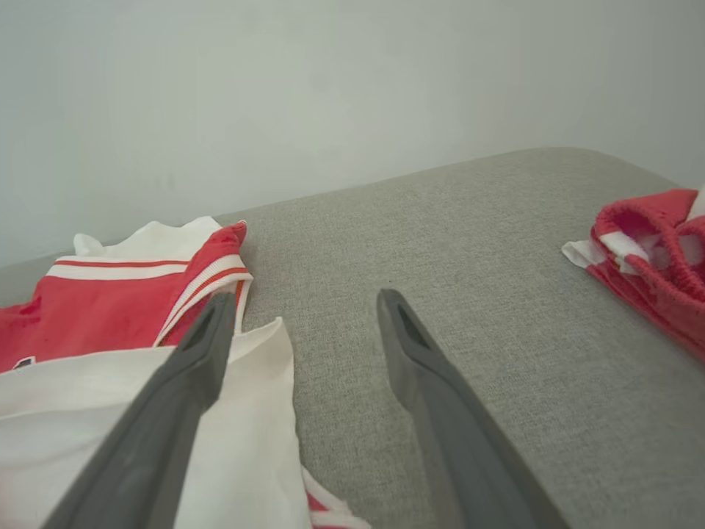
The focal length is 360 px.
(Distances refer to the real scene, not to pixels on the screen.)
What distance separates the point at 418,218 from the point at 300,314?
0.129m

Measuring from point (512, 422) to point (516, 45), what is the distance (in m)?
0.506

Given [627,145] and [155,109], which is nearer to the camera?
[155,109]

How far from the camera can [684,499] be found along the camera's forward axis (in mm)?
117

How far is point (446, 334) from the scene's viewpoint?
0.182 metres

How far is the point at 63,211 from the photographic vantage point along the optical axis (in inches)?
19.09

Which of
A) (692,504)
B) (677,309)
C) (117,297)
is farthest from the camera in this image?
(117,297)

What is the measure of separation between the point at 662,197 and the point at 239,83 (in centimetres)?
43.9

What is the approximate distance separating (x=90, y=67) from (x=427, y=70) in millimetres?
412

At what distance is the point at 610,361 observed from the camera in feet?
0.531

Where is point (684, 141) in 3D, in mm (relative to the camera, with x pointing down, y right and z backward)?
(-191, 517, -603)

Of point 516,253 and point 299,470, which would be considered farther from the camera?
point 516,253

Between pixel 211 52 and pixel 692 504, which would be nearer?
pixel 692 504

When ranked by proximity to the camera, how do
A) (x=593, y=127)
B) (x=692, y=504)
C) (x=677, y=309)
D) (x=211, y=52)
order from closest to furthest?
(x=692, y=504) < (x=677, y=309) < (x=211, y=52) < (x=593, y=127)

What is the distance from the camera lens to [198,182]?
50.5cm

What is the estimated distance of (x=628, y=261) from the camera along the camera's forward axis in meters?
0.178

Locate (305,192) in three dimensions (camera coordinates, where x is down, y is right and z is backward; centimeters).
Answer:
(-10.6, -7.0, -54.2)

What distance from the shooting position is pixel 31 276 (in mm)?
289

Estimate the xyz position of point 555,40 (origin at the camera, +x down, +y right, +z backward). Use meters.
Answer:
(-0.284, 0.257, -0.494)

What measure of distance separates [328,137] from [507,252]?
1.127ft

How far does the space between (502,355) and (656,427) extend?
59 mm

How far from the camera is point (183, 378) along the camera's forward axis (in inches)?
2.86

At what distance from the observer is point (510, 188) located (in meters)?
0.313
